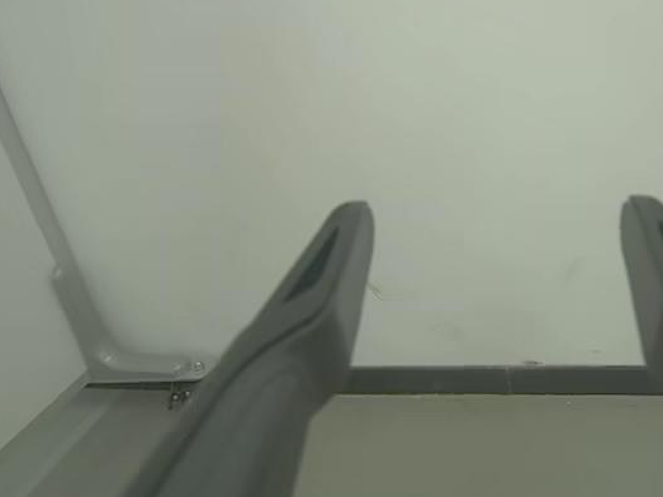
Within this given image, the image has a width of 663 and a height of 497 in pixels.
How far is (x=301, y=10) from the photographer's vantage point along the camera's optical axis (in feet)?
2.54

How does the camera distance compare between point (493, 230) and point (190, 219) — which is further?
point (190, 219)

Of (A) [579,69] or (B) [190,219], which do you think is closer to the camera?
(A) [579,69]

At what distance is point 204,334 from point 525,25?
718 mm

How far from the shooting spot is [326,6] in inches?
29.92

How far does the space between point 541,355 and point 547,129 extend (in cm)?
34.0

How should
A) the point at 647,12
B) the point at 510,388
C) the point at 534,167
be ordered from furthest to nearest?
the point at 510,388 > the point at 534,167 > the point at 647,12

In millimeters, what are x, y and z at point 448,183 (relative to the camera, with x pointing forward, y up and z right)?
(798, 86, 150)

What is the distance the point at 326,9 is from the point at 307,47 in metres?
0.06

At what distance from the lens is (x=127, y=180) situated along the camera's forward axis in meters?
1.01

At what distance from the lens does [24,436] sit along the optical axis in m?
1.02

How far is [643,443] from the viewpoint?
0.75 metres

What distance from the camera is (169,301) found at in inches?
43.26

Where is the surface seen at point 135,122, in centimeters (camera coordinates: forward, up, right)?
(95.4, 17.9, -27.0)

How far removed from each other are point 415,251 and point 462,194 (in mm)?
115

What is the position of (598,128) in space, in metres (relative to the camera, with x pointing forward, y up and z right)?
(0.686, 0.142, 0.311)

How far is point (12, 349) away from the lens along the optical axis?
1.02 meters

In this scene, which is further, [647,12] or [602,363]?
[602,363]

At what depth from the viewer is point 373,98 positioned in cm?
78.7

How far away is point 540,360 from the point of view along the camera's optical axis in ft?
2.86

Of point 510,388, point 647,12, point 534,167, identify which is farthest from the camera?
point 510,388

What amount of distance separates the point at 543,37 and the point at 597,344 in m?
0.43

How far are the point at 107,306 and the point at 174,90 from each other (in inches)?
17.25
